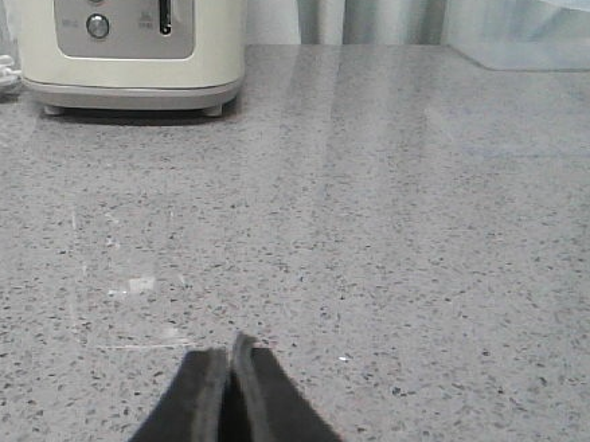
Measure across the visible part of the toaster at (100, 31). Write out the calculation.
Real size ~ 13.8 cm
Edges: (19, 31), (243, 31)
Size in the image = 243 - 19 = 224 px
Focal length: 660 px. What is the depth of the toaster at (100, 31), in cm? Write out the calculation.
Depth = focal length * real size / size in the image = 660 * 13.8 / 224 = 40.7 cm
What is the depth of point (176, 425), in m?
0.091
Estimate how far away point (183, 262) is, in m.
0.279
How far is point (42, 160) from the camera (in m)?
0.376
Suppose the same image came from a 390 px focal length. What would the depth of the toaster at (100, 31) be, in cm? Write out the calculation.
Depth = focal length * real size / size in the image = 390 * 13.8 / 224 = 24.0 cm
